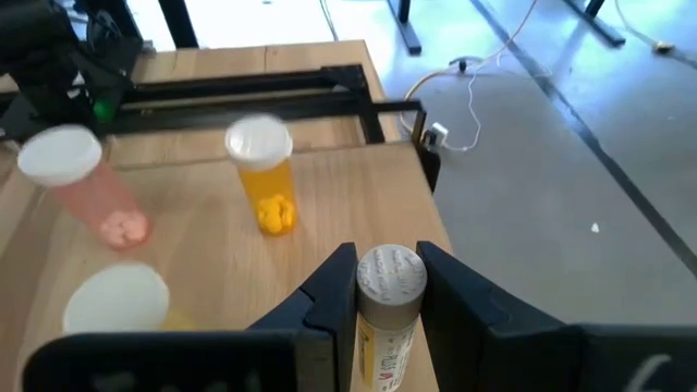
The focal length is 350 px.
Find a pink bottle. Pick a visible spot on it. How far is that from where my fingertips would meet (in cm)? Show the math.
Where the fingertips would meet: pixel (389, 256), depth ≈ 10.9 cm
Pink bottle: pixel (59, 159), depth ≈ 13.5 cm
Forward = object depth − fingertip depth = 13.5 − 10.9 = 2.6 cm
Right of the fingertips ≈ -12.5 cm
Down from the fingertips ≈ -3.3 cm
Straight-line distance = √(forward² + right² + down²) = √(2.6² + (-12.5)² + (-3.3)²) = 13.2 cm
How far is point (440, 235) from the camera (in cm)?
19.1
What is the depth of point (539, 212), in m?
1.448
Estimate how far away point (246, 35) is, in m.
2.187
